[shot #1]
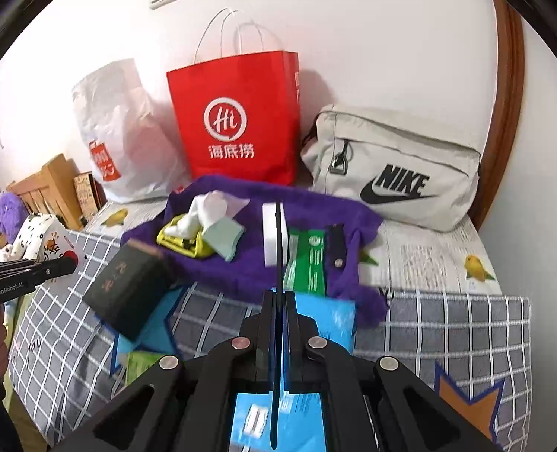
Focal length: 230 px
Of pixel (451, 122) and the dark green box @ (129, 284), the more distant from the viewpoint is pixel (451, 122).
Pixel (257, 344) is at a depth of 7.7 cm.
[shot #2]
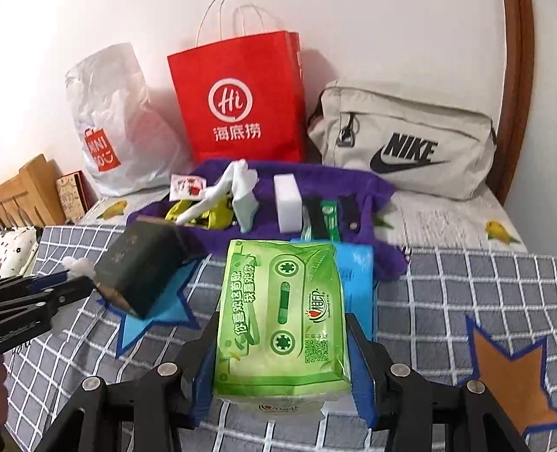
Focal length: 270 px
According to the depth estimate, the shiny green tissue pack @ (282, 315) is 10.1 cm from the camera.
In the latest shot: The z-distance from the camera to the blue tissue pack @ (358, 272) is 23.0 cm.
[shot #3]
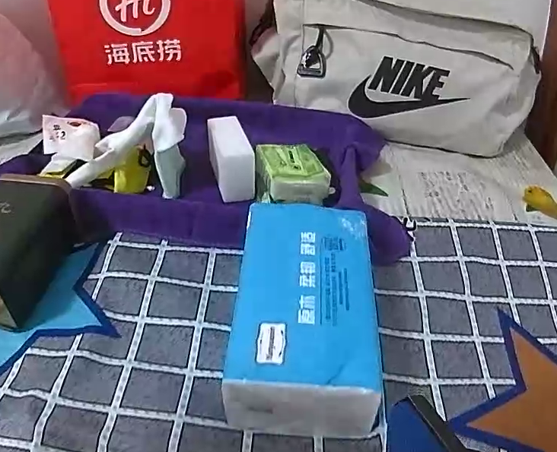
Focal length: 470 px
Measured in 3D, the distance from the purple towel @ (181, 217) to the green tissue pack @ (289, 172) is 10.5 cm.
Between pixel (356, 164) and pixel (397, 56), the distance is 14.7 cm.
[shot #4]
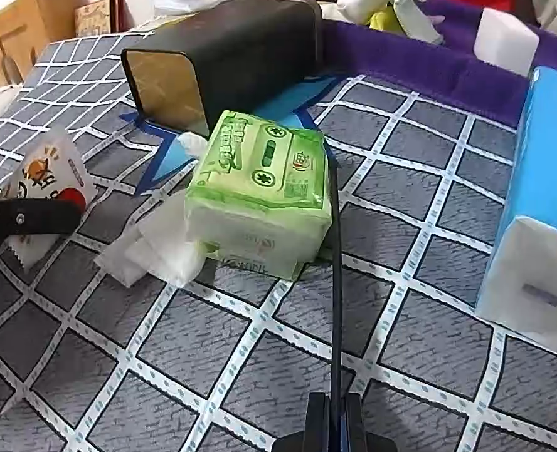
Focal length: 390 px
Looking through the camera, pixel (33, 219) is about 17.0 cm away.
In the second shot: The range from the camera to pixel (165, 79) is 54.1 cm.
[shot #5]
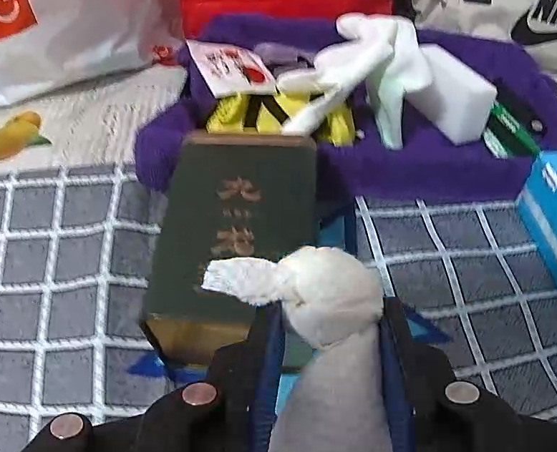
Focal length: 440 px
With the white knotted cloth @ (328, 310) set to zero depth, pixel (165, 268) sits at 8.1 cm.
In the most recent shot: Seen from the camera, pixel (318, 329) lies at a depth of 11.3 cm.
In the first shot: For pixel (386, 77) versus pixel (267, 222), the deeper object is pixel (386, 77).
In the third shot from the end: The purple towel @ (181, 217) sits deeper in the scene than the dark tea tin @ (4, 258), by 9.1 cm.
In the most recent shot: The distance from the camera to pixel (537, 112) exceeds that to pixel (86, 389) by 14.9 cm.
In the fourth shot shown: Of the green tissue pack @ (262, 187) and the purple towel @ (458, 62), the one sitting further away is the purple towel.
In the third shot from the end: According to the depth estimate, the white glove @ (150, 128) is 40.1 cm from the camera.
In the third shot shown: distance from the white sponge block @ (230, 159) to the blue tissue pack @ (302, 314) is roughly 18.8 cm
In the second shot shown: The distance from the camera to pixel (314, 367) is 8.8 cm.
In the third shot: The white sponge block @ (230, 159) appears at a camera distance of 40.9 cm.
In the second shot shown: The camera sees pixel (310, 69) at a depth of 49.4 cm.
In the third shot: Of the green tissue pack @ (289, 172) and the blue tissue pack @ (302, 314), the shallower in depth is the blue tissue pack.
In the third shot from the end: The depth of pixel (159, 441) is 25.3 cm.
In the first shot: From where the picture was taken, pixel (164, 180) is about 45.2 cm away.
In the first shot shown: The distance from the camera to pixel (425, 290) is 25.2 cm.
